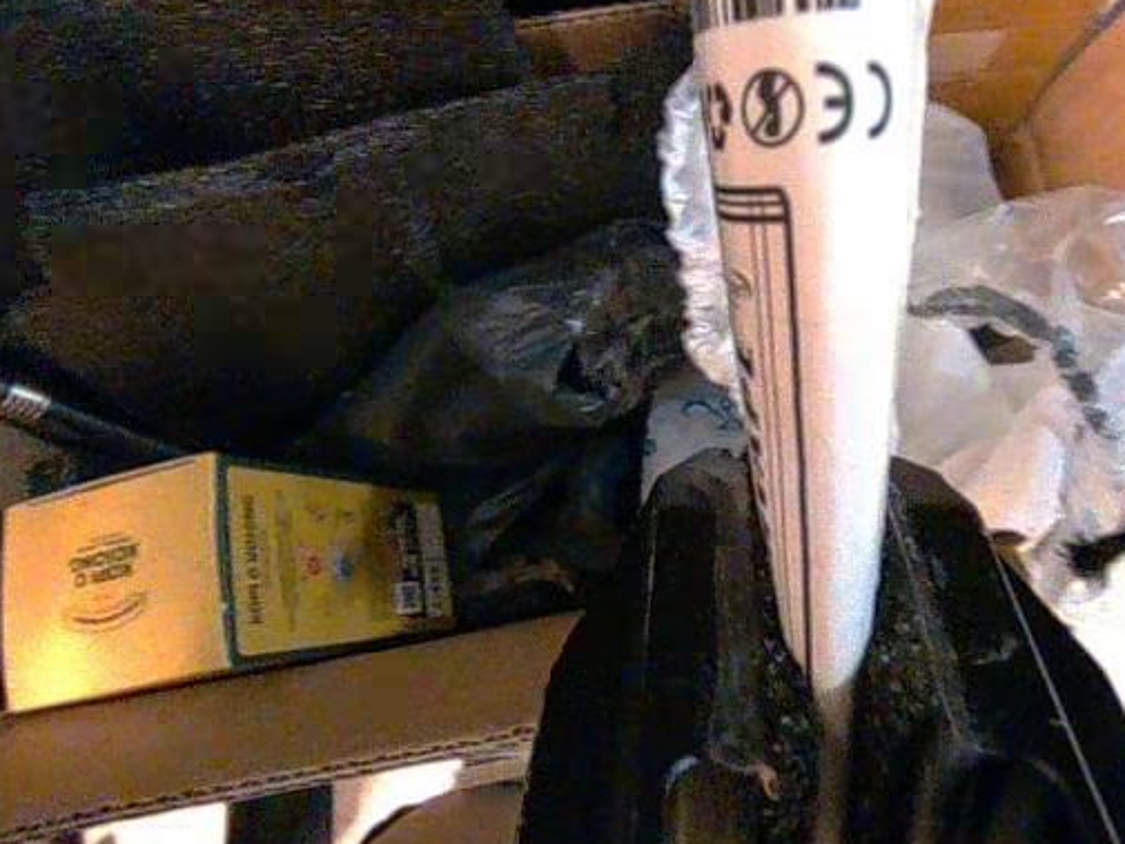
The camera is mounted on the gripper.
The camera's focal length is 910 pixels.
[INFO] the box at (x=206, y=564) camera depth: 306 mm
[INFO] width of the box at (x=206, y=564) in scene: 74 mm
